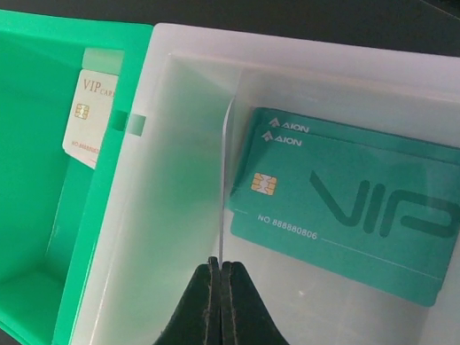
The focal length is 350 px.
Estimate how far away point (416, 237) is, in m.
0.131
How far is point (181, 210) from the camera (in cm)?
14.0
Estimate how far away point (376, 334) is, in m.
0.141
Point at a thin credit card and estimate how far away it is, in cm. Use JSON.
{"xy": [366, 207], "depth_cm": 14.0}
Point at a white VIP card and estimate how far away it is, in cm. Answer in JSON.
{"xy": [90, 111], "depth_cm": 21.8}
